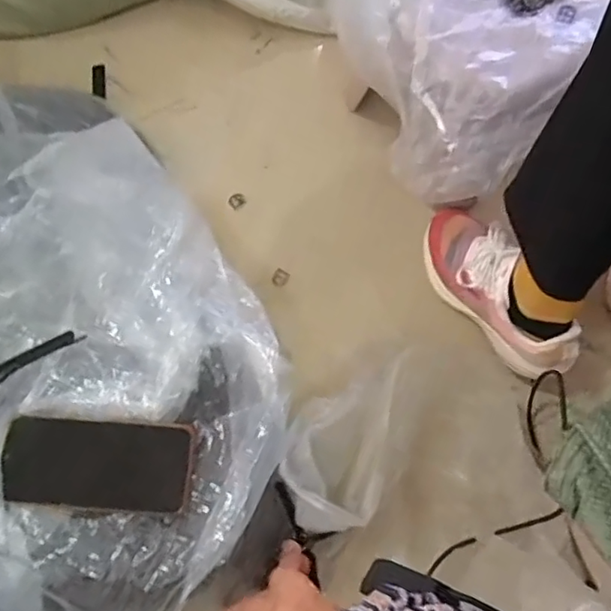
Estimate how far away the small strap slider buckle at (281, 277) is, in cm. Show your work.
Endpoints: (284, 270), (275, 286)
Actual size ~ 2.4 cm
Size in pixels = sqrt((284 - 275)**2 + (286 - 270)**2) = 18 px
Focal length ~ 560 px
Distance = focal length * actual size / size in pixels = 560 * 2.4 / 18 = 74.7 cm
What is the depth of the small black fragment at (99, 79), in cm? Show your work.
Endpoints: (99, 64), (99, 97)
Actual size ~ 4.7 cm
Size in pixels = 97 - 64 = 33 px
Distance = focal length * actual size / size in pixels = 560 * 4.7 / 33 = 79.8 cm
